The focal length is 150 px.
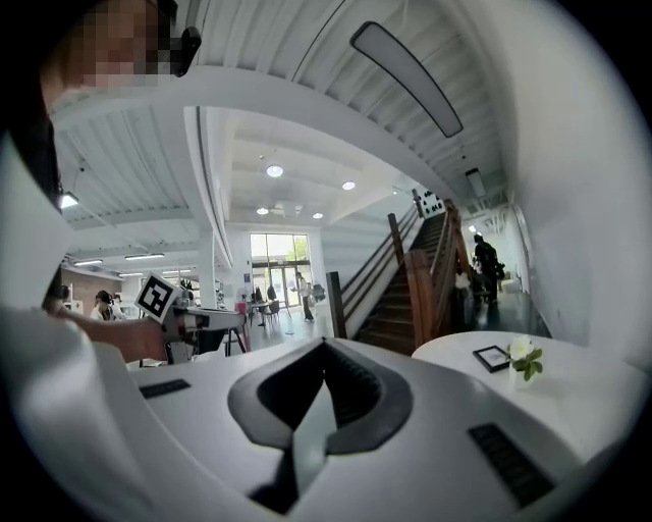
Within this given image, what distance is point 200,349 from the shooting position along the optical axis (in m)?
0.213

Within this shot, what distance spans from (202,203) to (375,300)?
319.4 cm

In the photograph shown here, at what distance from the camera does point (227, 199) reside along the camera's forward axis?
5.771m

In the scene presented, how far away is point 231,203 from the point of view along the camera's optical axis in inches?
242.05

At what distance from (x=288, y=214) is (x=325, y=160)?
10.460 ft

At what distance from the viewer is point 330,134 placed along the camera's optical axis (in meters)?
1.098

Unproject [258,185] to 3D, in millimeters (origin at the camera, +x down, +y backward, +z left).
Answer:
(-3199, -5593, 2900)

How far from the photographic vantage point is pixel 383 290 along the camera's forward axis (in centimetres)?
294.6

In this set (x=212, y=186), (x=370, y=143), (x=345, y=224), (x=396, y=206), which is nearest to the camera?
(x=370, y=143)

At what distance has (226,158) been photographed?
4.027m

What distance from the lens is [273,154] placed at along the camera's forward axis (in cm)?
444.7

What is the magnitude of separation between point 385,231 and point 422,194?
4692 mm

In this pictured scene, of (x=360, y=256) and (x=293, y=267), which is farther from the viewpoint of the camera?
(x=293, y=267)

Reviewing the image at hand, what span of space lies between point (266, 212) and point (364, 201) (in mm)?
4626

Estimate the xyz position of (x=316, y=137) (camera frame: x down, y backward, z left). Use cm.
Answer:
(-399.2, -406.5, 39.4)

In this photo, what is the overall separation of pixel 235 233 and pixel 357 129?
7.261 meters

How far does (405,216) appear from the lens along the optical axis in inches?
152.03

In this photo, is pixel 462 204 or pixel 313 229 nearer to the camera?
pixel 462 204

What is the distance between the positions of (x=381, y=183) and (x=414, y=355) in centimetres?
714.8

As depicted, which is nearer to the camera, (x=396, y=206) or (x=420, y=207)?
(x=396, y=206)

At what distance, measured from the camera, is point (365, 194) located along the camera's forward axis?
6614 mm

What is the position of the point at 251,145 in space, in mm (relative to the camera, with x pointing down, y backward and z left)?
(-3816, -3946, 2519)

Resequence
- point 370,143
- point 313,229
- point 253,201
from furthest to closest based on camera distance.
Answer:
point 313,229 > point 253,201 > point 370,143
